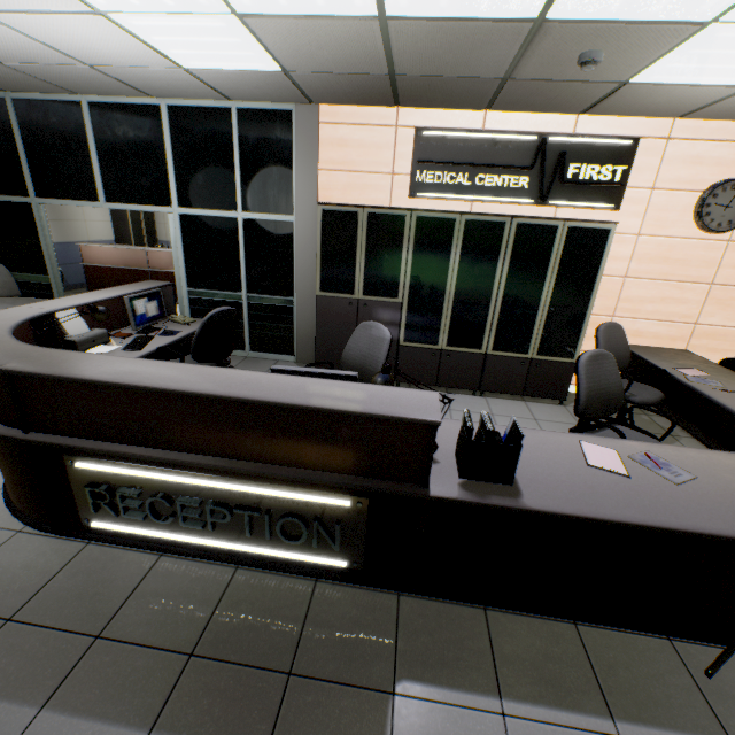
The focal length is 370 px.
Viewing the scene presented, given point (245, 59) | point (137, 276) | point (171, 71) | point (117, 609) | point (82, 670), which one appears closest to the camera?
point (82, 670)

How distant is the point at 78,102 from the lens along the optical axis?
4707 millimetres

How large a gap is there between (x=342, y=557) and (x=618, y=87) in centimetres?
449

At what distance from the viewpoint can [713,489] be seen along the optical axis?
2.05m

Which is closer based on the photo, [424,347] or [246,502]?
[246,502]

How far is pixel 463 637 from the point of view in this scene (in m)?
1.97

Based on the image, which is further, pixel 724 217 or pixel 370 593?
pixel 724 217

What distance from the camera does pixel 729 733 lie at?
5.45 ft

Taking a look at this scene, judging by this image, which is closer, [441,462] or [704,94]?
[441,462]

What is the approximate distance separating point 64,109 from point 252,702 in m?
6.68

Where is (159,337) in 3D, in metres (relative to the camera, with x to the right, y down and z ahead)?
(-2.19, -0.32, 3.86)

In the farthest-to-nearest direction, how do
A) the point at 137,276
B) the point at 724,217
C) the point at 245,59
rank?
the point at 137,276 → the point at 724,217 → the point at 245,59

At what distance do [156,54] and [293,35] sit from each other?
4.71ft

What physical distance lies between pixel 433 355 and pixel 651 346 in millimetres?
2918

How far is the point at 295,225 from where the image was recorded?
486 centimetres

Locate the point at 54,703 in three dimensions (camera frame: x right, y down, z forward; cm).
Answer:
(-136, 146, 160)

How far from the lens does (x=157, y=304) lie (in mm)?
4066

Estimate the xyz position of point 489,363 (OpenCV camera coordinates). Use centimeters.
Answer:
(154, -5, 464)

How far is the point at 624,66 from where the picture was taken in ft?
9.33

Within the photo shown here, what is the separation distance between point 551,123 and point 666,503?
414 cm

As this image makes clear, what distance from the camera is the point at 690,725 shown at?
1679 mm

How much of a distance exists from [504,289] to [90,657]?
4525 mm

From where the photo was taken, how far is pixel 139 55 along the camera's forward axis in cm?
329
